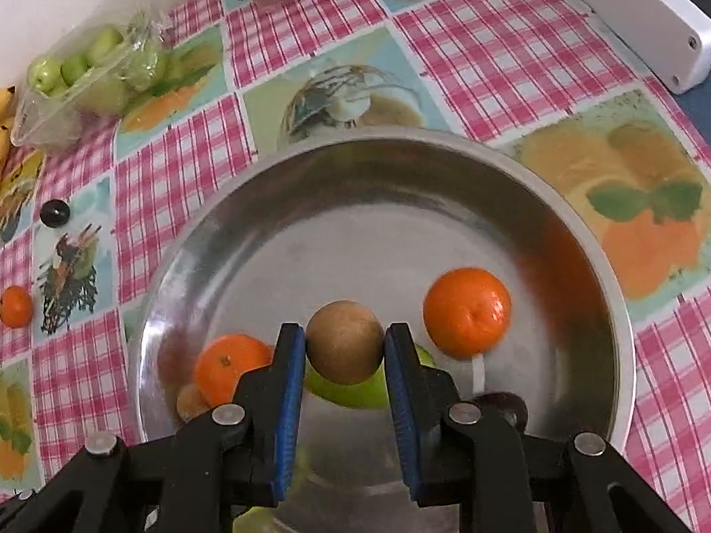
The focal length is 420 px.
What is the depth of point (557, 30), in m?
0.227
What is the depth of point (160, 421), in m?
0.188
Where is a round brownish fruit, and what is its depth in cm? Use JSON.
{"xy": [343, 333], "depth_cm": 12.2}
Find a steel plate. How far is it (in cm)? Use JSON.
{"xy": [362, 217], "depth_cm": 21.8}
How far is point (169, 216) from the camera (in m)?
0.269
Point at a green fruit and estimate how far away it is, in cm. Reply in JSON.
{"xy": [369, 395], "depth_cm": 16.0}
